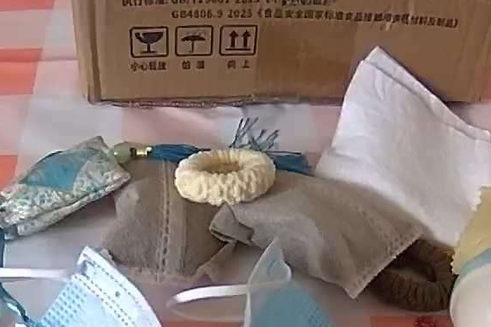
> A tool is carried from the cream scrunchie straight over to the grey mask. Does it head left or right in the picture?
right
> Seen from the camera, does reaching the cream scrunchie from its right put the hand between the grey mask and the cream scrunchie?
yes
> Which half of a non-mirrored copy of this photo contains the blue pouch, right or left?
left
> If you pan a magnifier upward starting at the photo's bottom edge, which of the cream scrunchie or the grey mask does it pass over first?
the grey mask
